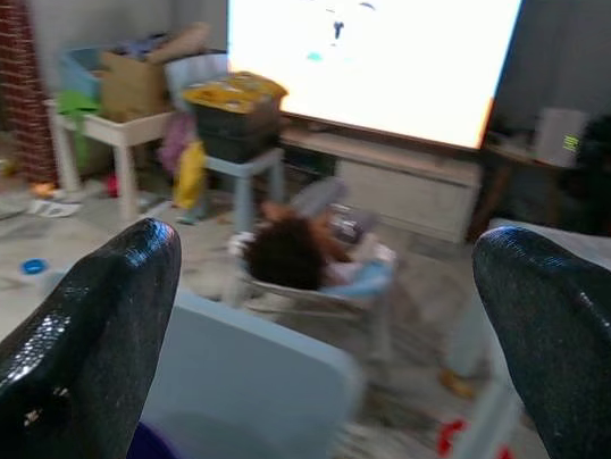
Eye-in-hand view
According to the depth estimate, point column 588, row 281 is 7.5 centimetres from the camera.
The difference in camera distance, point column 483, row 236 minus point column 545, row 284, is 3.0 centimetres.
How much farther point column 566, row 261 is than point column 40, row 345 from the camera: 2.2 centimetres.
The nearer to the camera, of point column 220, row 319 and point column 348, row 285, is point column 220, row 319.
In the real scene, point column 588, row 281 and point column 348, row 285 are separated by 98.5 centimetres, point to point.
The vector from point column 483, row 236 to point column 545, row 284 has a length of 3.1 centimetres.
